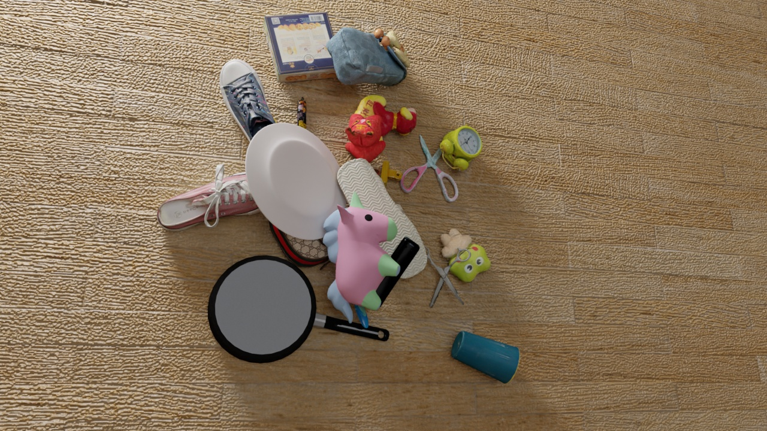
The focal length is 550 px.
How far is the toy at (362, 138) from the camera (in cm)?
114.9
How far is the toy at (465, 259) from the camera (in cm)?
117.7
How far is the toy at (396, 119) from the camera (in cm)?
120.4
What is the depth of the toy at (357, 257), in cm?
105.1
